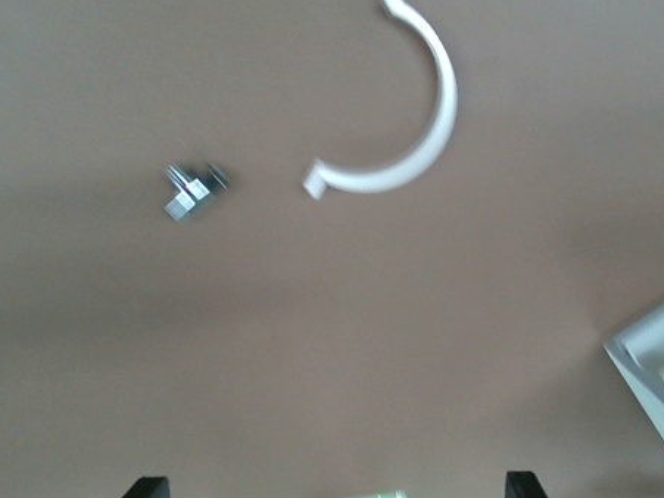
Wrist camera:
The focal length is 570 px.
The depth at pixel (19,411) is 606 mm.
Measured in 3D, the distance from pixel (242,211) to pixel (408,472) is 358 mm.
The segment joining pixel (639,372) and pixel (19,411) has a length of 631 mm.
